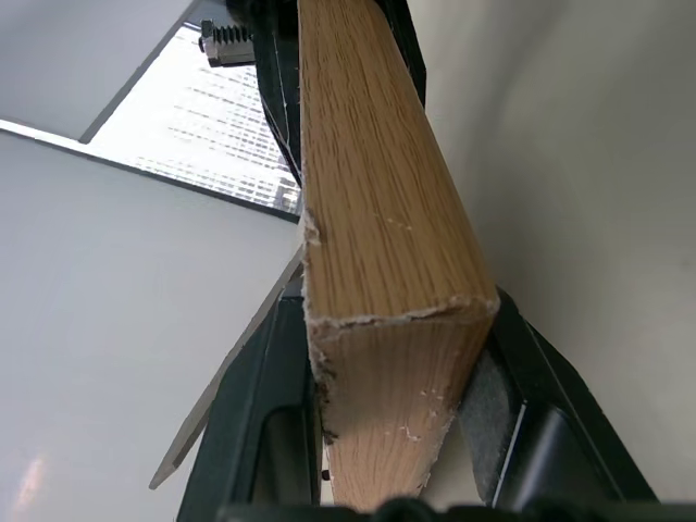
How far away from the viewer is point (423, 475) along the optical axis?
0.110 metres

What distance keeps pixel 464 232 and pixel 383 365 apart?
0.025 m

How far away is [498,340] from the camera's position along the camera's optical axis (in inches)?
2.75

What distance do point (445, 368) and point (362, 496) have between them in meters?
0.069

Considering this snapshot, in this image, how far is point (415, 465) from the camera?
0.103 m

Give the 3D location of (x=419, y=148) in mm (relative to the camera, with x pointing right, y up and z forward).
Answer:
(13, 21, 79)

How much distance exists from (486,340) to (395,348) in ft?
0.057

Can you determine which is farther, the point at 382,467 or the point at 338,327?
the point at 382,467

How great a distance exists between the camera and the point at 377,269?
0.063 meters

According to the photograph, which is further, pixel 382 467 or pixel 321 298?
pixel 382 467

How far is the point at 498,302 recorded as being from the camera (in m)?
0.061

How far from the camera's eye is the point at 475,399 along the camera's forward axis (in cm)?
7.3

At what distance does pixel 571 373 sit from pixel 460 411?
0.075ft

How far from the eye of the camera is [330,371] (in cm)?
6.5

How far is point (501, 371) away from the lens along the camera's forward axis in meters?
0.065

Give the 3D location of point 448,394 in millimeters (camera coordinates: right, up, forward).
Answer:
(18, -23, 75)

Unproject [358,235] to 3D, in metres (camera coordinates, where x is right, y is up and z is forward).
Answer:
(0.002, 0.004, 0.066)

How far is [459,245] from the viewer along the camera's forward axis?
0.215 ft

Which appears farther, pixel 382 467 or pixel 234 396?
pixel 382 467

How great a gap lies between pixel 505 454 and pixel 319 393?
30mm

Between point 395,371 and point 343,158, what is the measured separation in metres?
0.037
